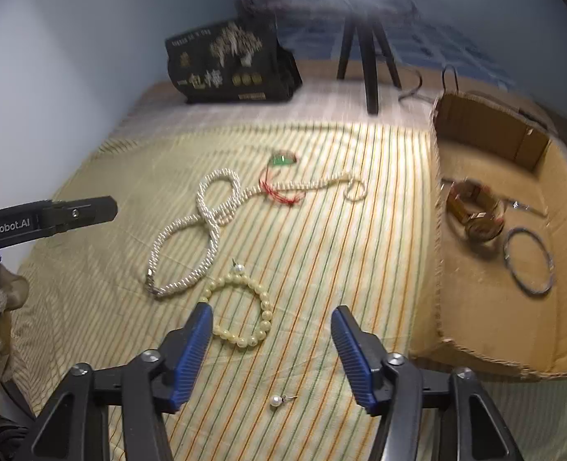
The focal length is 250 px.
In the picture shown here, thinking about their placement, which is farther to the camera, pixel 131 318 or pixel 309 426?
pixel 131 318

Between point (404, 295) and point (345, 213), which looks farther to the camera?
point (345, 213)

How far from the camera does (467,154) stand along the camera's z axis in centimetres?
22.1

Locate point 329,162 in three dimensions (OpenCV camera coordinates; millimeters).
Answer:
(48, -71, 254)

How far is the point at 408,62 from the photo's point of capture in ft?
1.430

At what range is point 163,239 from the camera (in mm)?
238

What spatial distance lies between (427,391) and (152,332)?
0.678 feet

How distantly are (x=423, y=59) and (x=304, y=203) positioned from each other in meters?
0.561

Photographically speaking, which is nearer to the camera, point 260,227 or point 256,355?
point 256,355

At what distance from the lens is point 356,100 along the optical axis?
12.84 inches

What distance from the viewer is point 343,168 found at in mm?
247

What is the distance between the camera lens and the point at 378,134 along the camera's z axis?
0.264 metres

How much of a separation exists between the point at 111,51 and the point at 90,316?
0.580 meters

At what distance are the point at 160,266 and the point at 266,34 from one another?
0.329m

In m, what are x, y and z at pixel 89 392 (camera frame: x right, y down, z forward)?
(-0.057, 0.048, 0.046)

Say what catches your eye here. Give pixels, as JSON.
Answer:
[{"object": "cream bead bracelet", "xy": [242, 311]}, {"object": "brown bracelet", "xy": [474, 214]}, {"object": "metal bangle", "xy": [530, 261]}, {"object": "cardboard box", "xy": [443, 284]}, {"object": "thin bead strand", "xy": [308, 186]}, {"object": "thick pearl necklace", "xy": [200, 238]}]

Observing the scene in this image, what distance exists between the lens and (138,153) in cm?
34.9

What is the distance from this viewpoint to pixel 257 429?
0.131 m
